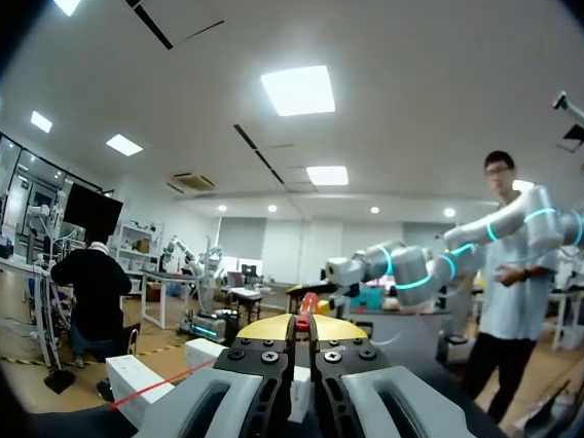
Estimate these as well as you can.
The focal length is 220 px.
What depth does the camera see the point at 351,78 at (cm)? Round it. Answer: 156 cm
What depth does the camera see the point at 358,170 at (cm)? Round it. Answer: 320 cm
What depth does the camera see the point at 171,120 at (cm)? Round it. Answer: 223 cm
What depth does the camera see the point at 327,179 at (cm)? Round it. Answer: 353 cm
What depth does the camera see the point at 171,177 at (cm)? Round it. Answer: 392 cm
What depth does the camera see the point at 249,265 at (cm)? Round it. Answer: 549 cm
